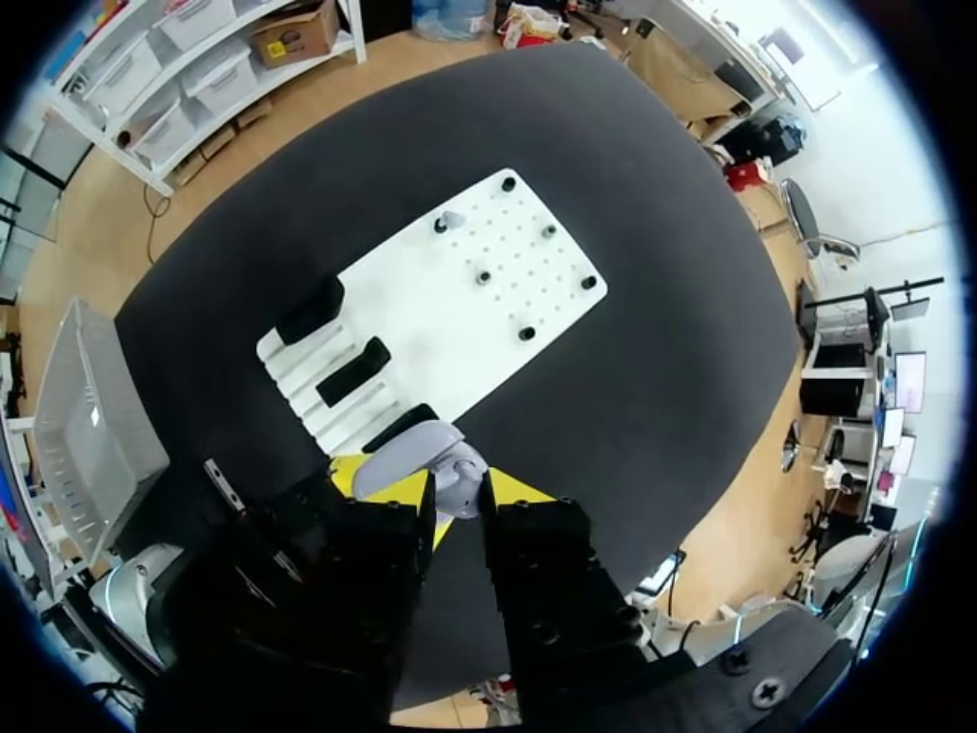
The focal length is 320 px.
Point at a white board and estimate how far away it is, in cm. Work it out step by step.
Position in the image: (449, 324)
Edges: (377, 248), (486, 395)
Size in pixels = √((486 - 377)² + (395 - 248)²) = 183 px
True size ≈ 15.8 cm
Distance = focal length × true size / size in pixels = 320 × 15.8 / 183 = 27.6 cm
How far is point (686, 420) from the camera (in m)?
0.31
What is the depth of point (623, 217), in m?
0.30
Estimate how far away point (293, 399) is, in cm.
24.7
